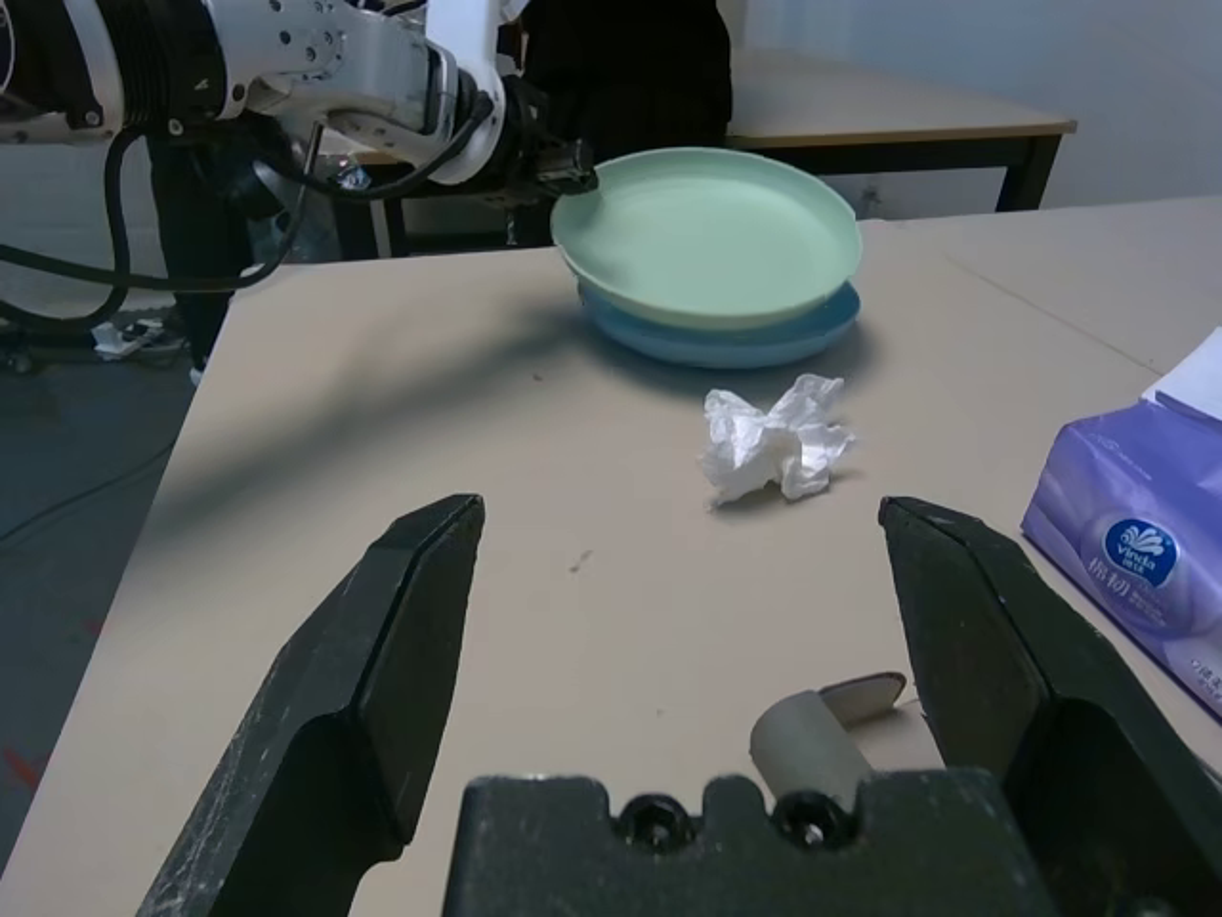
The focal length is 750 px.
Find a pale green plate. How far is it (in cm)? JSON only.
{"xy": [711, 239], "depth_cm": 48.5}
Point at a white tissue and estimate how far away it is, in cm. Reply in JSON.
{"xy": [791, 447], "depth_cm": 33.5}
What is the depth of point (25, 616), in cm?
134.9
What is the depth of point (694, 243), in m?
0.482
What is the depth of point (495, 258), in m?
0.604
